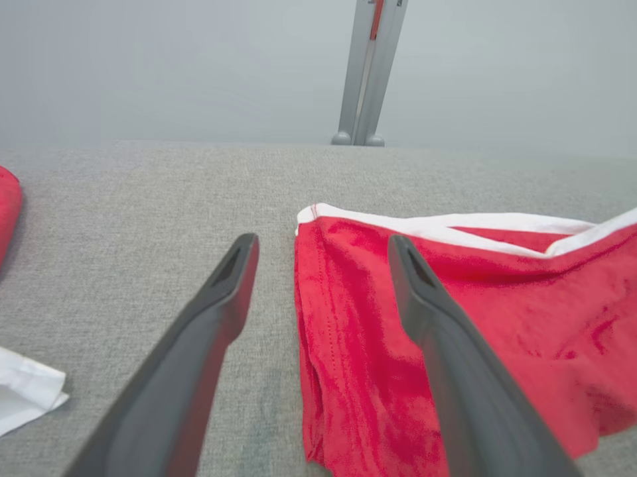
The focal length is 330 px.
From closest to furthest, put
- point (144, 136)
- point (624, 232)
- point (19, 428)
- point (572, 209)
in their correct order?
1. point (19, 428)
2. point (624, 232)
3. point (572, 209)
4. point (144, 136)

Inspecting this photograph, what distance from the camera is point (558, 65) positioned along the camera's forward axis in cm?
58.2

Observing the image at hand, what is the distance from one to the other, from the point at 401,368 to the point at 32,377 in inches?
6.28

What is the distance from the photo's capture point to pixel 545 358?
0.146 m

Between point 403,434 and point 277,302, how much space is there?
89 millimetres

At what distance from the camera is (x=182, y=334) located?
0.221ft

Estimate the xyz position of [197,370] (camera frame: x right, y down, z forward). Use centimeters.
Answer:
(-2.4, 2.6, 6.4)

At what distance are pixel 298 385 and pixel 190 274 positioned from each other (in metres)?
0.092

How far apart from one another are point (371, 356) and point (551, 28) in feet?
2.221

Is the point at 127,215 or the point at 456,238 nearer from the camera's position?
the point at 456,238

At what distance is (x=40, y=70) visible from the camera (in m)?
0.495

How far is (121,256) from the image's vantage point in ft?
0.654

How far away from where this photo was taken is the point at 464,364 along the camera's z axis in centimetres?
6.6

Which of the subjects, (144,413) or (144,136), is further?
(144,136)

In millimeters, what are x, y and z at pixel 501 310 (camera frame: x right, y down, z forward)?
(100, 39, 179)

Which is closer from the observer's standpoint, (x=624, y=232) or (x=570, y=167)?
(x=624, y=232)

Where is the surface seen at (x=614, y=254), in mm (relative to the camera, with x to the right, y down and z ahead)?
(182, 10, 195)

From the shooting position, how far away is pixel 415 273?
0.295ft

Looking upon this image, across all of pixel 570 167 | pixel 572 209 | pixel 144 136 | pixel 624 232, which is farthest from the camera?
pixel 144 136

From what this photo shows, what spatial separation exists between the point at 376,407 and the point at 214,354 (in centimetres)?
10.6

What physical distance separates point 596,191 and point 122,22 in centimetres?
66.5

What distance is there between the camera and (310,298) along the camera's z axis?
0.178 m

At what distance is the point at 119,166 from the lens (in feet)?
0.903
